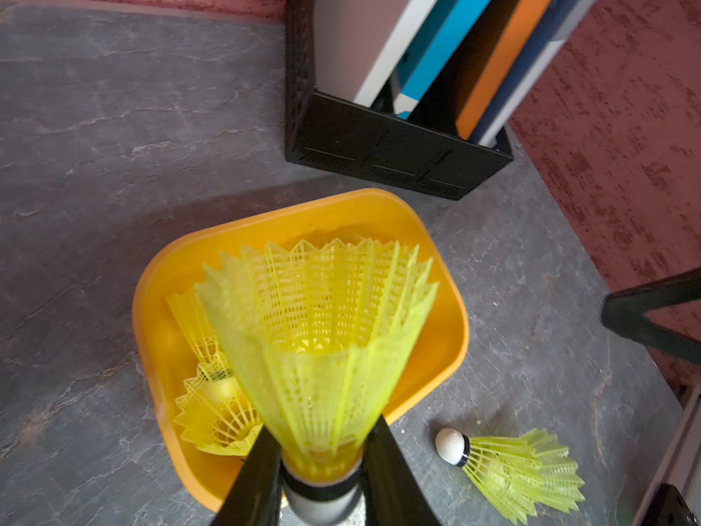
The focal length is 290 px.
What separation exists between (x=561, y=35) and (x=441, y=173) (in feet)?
0.501

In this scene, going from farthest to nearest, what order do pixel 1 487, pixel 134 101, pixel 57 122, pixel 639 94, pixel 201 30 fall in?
pixel 639 94 → pixel 201 30 → pixel 134 101 → pixel 57 122 → pixel 1 487

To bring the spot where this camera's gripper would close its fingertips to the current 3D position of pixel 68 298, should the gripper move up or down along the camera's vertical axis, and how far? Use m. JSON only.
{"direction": "up", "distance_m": 0.026}

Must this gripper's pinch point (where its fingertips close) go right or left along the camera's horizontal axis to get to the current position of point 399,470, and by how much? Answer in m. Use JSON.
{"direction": "right", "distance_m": 0.020}

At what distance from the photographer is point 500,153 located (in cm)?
35.2

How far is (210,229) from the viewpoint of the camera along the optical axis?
0.194 m

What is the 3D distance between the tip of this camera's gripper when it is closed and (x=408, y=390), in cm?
15.7

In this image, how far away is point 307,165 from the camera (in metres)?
0.333

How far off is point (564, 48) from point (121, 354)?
2.497ft

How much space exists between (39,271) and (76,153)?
0.327ft

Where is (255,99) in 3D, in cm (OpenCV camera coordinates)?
(-11.1, -17.7, 33.3)

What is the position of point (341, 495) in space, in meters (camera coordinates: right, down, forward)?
(-0.002, 0.048, 0.066)

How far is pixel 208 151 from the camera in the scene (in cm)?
28.5

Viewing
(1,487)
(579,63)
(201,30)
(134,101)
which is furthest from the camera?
(579,63)

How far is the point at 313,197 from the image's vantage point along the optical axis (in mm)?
325

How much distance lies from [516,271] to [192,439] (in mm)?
439

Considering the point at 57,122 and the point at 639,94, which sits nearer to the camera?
the point at 57,122

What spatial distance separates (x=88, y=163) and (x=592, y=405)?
621 mm

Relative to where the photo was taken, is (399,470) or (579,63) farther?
(579,63)

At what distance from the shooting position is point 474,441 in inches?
11.40

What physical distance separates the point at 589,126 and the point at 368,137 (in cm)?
48.0

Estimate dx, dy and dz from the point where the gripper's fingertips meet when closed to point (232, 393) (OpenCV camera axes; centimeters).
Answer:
(-7.4, 3.6, 10.6)

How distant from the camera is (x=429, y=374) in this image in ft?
0.820

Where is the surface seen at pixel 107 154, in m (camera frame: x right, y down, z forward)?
(-0.213, -0.089, 0.239)

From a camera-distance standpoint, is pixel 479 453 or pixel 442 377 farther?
pixel 479 453

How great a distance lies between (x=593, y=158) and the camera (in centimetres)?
56.4

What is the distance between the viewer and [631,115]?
1.681 feet
